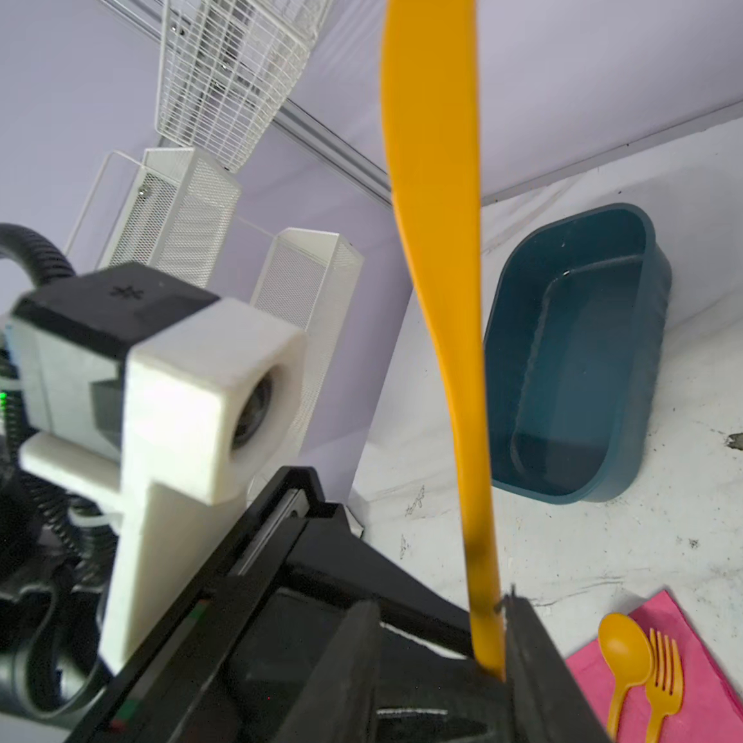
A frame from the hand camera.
Quick one: is the pink paper napkin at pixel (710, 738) leftward of the tool tip?
Answer: No
up/down in my cam frame to face the pink paper napkin
Answer: down
Find the distance between the pink paper napkin and the camera. (Unit: mm) Leave out the unit.
Answer: 266
